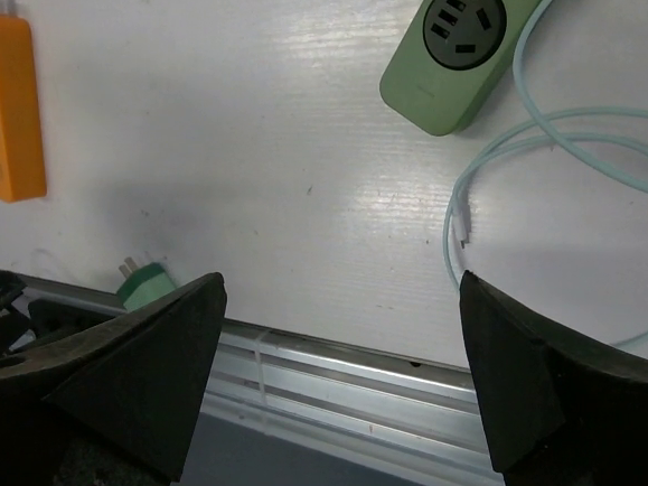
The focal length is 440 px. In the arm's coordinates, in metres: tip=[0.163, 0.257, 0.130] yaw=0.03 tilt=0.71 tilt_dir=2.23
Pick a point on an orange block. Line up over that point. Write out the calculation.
Orange block: pixel (13, 110)
Going straight down, the gripper lands at: (444, 204)
Offset right in the picture ≈ -0.370 m
Offset up in the picture ≈ 0.048 m
Picture right, in the arm's axes = (cos(yaw), sin(yaw)) = (cos(0.03), sin(0.03)) = (1.000, 0.030)
Picture up, in the arm's axes = (-sin(yaw), cos(yaw)) = (-0.030, 1.000)
Move = offset right * picture right + offset up * picture up = -0.370 * (1.000, 0.030) + 0.048 * (-0.030, 1.000) = (-0.371, 0.037) m
Target = tip + move = (0.163, 0.257) + (-0.371, 0.037) = (-0.208, 0.294) m
Distance to move = sqrt((-0.371)^2 + 0.037^2) = 0.373 m
Lined up before moving (within 0.02 m)? 0.373 >= 0.02, so no
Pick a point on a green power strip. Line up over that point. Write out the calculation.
Green power strip: pixel (453, 43)
Going straight down, the gripper lands at: (444, 204)
Offset right in the picture ≈ 0.008 m
Offset up in the picture ≈ 0.083 m
Picture right, in the arm's axes = (cos(yaw), sin(yaw)) = (cos(0.03), sin(0.03)) = (1.000, 0.030)
Picture up, in the arm's axes = (-sin(yaw), cos(yaw)) = (-0.030, 1.000)
Move = offset right * picture right + offset up * picture up = 0.008 * (1.000, 0.030) + 0.083 * (-0.030, 1.000) = (0.006, 0.083) m
Target = tip + move = (0.163, 0.257) + (0.006, 0.083) = (0.169, 0.340) m
Distance to move = sqrt(0.006^2 + 0.083^2) = 0.083 m
Lined up before moving (within 0.02 m)? 0.083 >= 0.02, so no
